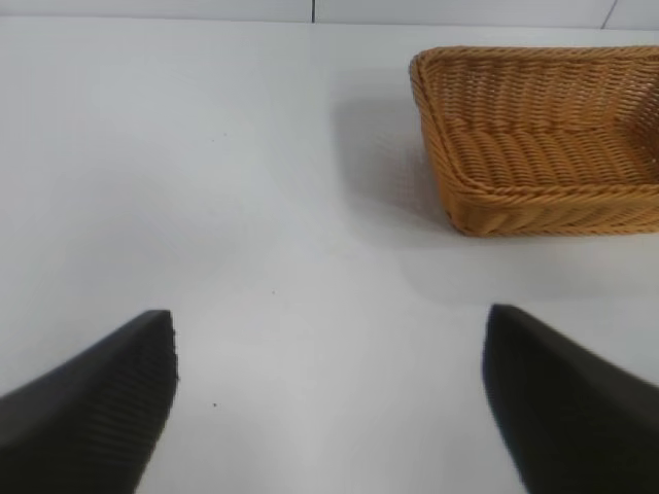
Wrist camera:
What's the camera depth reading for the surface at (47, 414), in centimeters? 7.5
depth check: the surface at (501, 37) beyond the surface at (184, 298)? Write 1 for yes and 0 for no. 1
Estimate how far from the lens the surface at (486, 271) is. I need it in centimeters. 38.2
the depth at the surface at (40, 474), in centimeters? 7.0
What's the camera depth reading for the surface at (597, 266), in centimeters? 39.5
